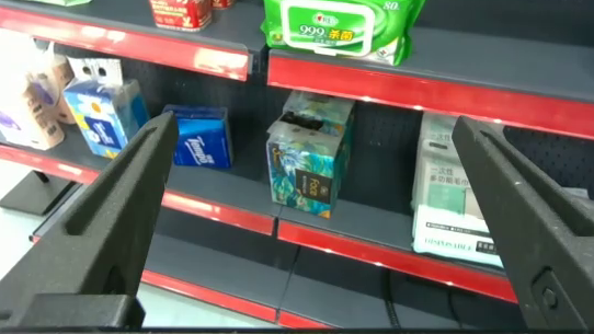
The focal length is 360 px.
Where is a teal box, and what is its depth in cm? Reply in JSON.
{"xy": [107, 107], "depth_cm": 72.5}
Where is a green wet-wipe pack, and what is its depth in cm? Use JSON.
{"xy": [341, 11], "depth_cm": 41.9}
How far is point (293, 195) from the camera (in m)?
0.728
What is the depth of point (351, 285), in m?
0.990
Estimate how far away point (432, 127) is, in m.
0.770
